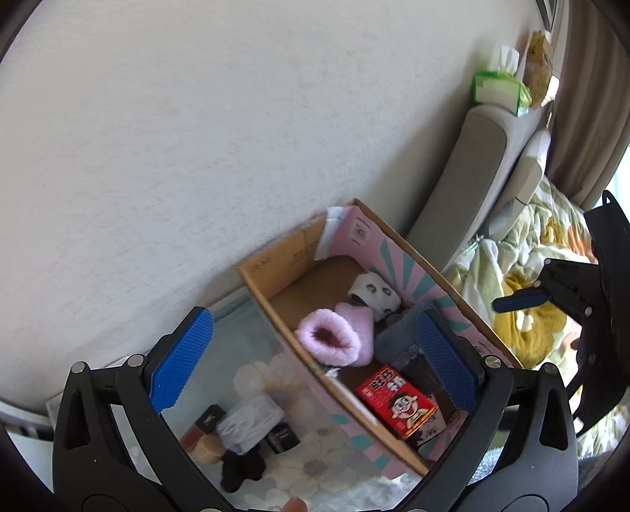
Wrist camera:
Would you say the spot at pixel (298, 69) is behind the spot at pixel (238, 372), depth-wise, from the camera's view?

No.

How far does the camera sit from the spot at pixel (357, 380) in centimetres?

The spot at pixel (357, 380) is at a depth of 26.2 centimetres.

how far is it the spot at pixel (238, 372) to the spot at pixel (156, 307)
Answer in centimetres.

A string stretched from the spot at pixel (238, 372) to the spot at pixel (156, 307) would measure 13.1 centimetres.

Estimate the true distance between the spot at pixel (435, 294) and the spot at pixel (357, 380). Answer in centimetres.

A string stretched from the spot at pixel (435, 294) to the spot at pixel (357, 380) would measure 14.0 centimetres.

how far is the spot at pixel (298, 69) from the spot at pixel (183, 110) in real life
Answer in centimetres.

The distance of the spot at pixel (183, 110) from the spot at pixel (298, 69) is about 9.9 centimetres.

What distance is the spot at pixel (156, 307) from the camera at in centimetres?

By my estimate, the spot at pixel (156, 307) is 21.0 centimetres from the camera.

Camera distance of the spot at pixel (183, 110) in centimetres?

From the lens, the spot at pixel (183, 110) is about 12.3 centimetres away.

